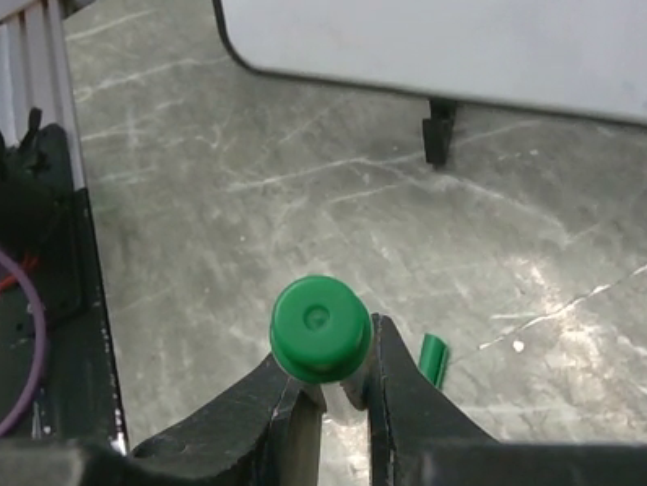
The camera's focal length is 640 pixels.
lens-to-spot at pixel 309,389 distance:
4 inches
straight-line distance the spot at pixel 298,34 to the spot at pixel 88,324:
11 inches
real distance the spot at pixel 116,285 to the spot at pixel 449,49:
12 inches
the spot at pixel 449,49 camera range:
12 inches
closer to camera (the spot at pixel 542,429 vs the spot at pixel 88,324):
the spot at pixel 542,429
